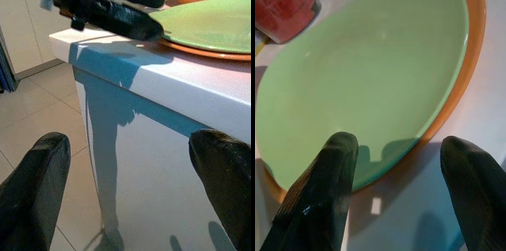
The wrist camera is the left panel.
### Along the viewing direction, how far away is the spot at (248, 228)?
Looks like 0.067 meters.

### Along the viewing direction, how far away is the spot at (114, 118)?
Looks like 0.337 meters.

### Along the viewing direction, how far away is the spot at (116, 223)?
Looks like 0.615 meters.

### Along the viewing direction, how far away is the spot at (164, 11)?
Looks like 0.326 meters.

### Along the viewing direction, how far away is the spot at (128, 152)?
Looks like 0.357 meters.

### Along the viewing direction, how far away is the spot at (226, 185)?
Looks like 0.075 meters.

